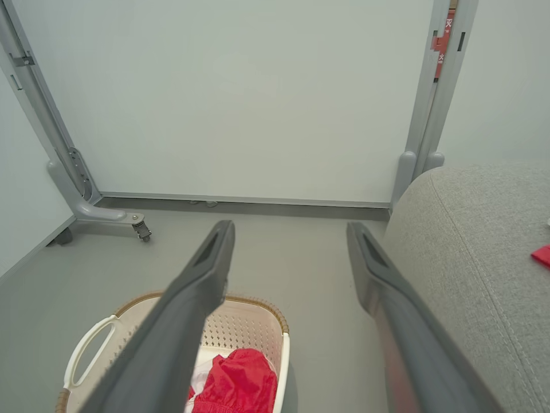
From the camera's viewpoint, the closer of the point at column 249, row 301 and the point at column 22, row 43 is the point at column 249, row 301.
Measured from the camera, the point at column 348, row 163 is 740 millimetres away.
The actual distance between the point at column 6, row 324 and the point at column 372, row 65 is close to 1020 millimetres.
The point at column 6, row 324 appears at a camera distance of 638 millimetres.
